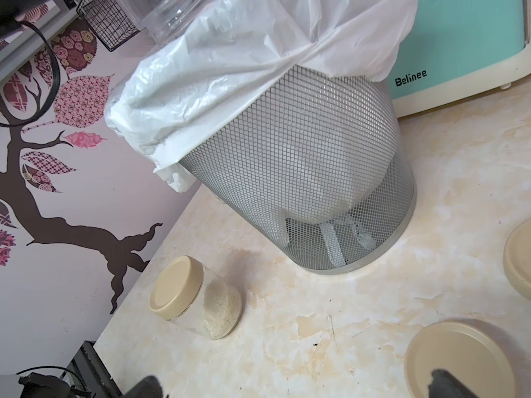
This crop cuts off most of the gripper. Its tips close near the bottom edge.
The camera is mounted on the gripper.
- distance from fingertips to the moldy rice near (221, 313)?
a) 0.327 m
b) 0.664 m
- a
